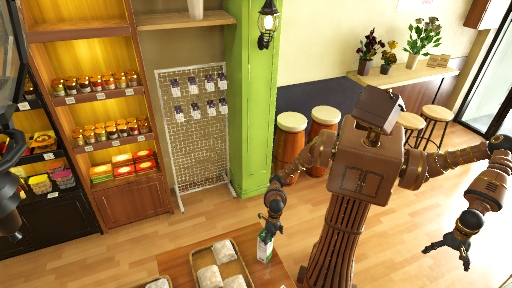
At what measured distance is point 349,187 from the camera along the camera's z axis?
5.009 feet

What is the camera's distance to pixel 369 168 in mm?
1428

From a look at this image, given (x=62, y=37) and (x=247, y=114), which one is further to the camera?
(x=247, y=114)

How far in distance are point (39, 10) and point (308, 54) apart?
7.428 ft

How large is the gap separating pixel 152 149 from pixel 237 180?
0.949 metres

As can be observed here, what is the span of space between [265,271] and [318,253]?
61.5cm

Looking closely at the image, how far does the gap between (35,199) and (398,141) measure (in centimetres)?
262.8

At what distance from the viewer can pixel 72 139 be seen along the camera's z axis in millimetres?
2232

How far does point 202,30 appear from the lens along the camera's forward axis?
2452 mm

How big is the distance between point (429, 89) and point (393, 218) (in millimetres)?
2198

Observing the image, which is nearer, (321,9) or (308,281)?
(308,281)

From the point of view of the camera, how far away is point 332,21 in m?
2.910

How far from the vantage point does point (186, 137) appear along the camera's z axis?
2.972 meters

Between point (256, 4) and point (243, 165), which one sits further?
point (243, 165)

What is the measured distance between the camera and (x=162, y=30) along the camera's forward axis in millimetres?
2328

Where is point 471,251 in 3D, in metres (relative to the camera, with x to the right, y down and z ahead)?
(2.004, 1.000, 2.693)

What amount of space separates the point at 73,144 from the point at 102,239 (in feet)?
3.281

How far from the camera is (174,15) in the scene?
2.211 m

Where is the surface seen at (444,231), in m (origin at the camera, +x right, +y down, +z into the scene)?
(1.869, 0.868, 2.870)

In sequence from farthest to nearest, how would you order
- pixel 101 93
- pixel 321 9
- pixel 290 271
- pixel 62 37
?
pixel 321 9 → pixel 290 271 → pixel 101 93 → pixel 62 37

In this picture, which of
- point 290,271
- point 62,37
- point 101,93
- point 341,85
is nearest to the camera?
point 62,37

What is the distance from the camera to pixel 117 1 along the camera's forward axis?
81.49 inches

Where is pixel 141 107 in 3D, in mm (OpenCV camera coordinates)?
(-1016, -324, 2568)
